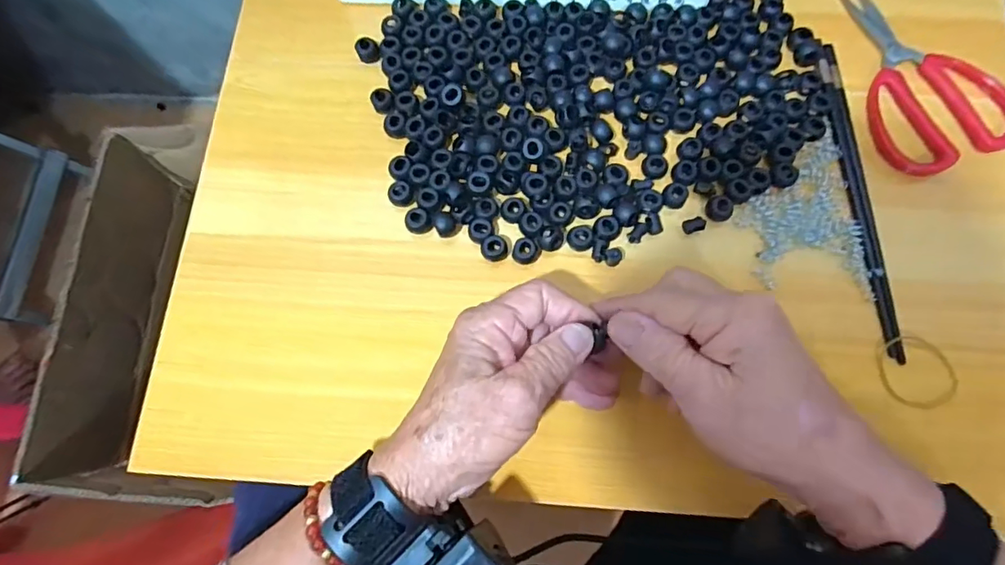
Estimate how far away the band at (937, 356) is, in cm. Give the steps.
Edges: (877, 373), (956, 373)
Actual size ≈ 5.0 cm
Size in pixels = 956 - 877 = 79 px
Focal length ≈ 510 px
Depth = focal length · actual size / size in pixels = 510 · 5.0 / 79 = 32.3 cm
